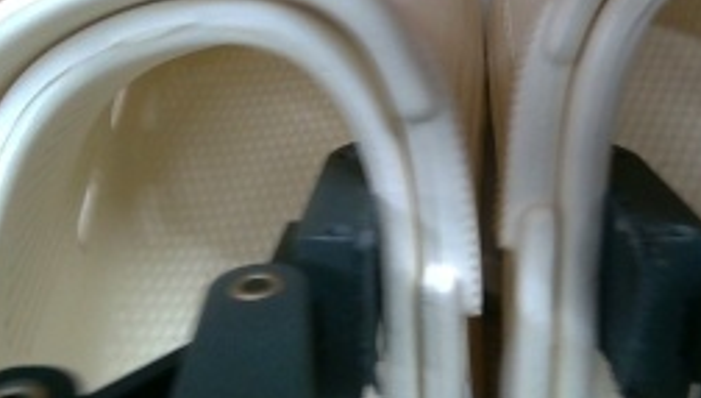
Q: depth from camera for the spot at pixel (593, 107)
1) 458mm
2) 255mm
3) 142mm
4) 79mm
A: 4)
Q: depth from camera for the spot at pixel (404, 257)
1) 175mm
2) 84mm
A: 2)
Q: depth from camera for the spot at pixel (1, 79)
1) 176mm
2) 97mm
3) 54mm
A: 2)
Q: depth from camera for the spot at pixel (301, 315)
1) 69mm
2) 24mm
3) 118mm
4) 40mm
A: 1)
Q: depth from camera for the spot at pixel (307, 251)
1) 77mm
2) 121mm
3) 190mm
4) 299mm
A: 1)
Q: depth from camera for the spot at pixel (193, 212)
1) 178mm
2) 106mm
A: 1)
